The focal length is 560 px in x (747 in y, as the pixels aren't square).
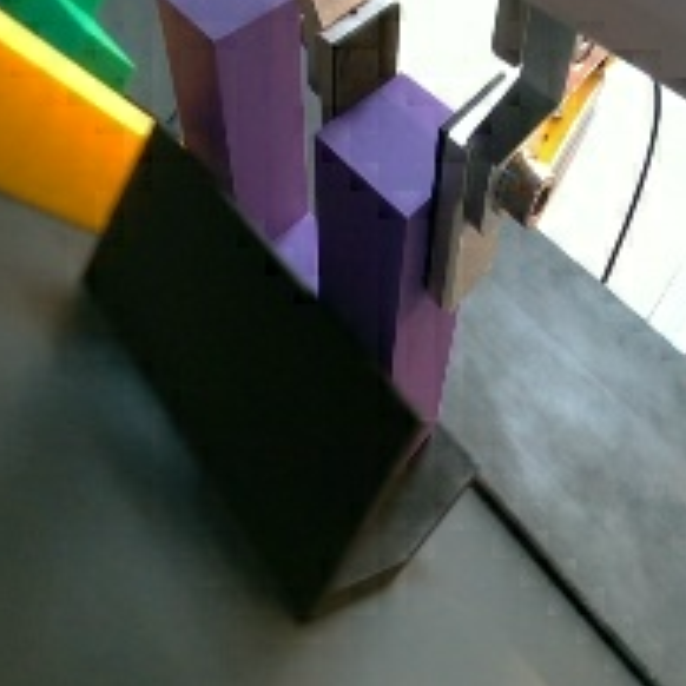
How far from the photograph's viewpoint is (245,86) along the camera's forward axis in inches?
6.25

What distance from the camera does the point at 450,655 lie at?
0.576 ft

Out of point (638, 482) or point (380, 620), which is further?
point (638, 482)

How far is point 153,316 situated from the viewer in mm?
173

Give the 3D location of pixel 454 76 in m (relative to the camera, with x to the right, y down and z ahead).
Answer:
(0.126, -0.226, 0.617)

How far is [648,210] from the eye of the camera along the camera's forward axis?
514mm

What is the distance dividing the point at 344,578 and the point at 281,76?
0.11 metres

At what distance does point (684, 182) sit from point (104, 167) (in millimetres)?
506

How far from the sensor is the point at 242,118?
0.534 feet

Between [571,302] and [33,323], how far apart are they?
38.9cm

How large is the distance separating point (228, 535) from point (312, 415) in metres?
0.03

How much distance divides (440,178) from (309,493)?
67mm

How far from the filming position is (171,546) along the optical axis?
12.5 centimetres

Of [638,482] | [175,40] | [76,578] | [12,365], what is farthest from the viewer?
[638,482]

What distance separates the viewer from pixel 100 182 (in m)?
0.22

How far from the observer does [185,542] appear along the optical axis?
0.425ft

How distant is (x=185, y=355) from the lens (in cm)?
16.5

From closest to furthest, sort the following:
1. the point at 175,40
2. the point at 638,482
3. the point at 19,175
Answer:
1. the point at 175,40
2. the point at 19,175
3. the point at 638,482

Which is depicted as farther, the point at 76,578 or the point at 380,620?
the point at 380,620

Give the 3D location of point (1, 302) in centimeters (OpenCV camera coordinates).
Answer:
(-9.0, -0.8, 15.0)

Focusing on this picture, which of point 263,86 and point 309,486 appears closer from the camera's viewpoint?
point 309,486

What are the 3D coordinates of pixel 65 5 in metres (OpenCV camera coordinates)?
(-0.136, -0.125, 0.275)

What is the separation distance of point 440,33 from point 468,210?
0.58 m
